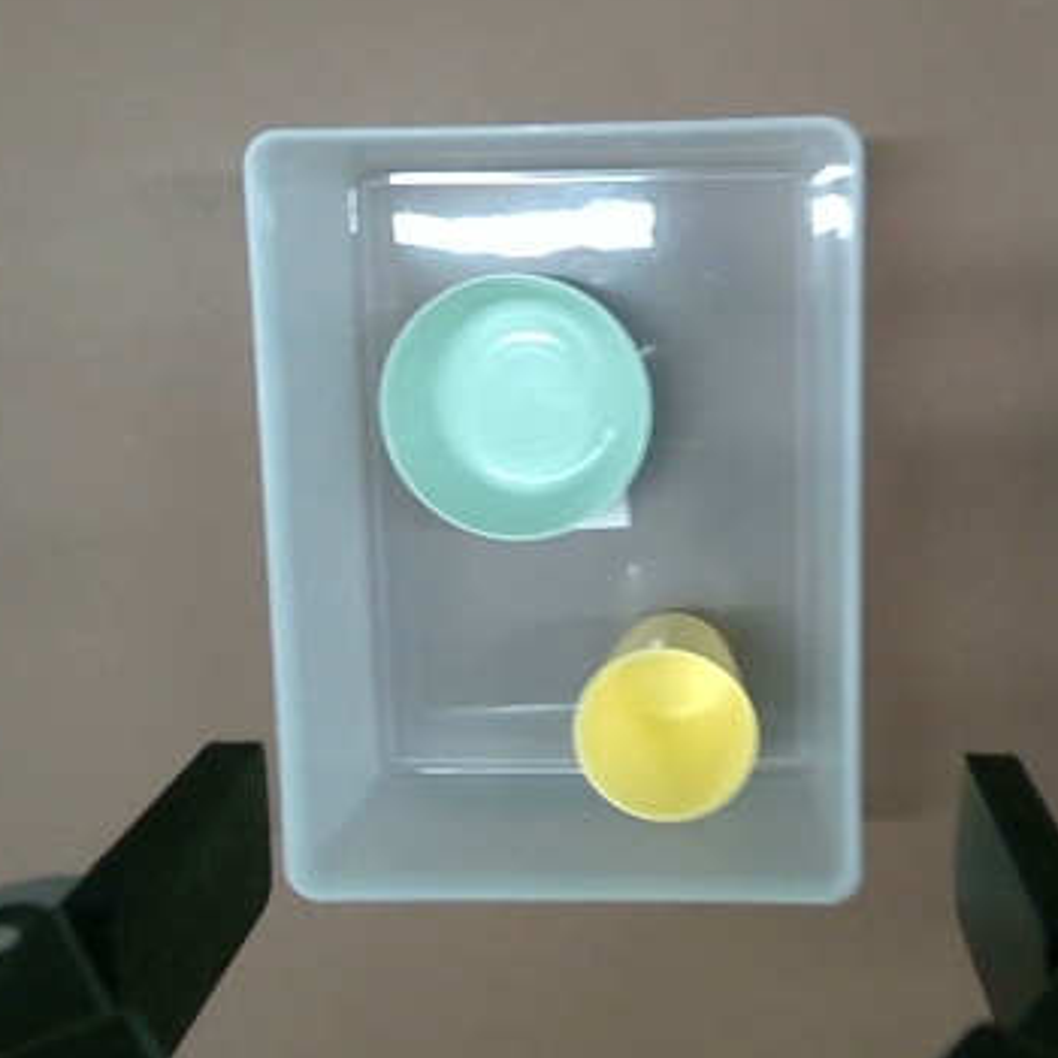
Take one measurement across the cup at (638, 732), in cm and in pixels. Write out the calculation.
Real size ~ 7.6 cm
Endpoints: (579, 757), (744, 689)
Apparent size = sqrt((744 - 579)**2 + (757 - 689)**2) = 178 px
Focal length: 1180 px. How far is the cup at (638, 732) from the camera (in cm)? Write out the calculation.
Depth = focal length * real size / apparent size = 1180 * 7.6 / 178 = 50.4 cm
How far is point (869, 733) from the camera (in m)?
0.580
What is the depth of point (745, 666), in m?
0.582
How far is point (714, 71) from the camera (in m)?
0.554
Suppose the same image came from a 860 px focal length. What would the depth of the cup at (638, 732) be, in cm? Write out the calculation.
Depth = focal length * real size / apparent size = 860 * 7.6 / 178 = 36.7 cm
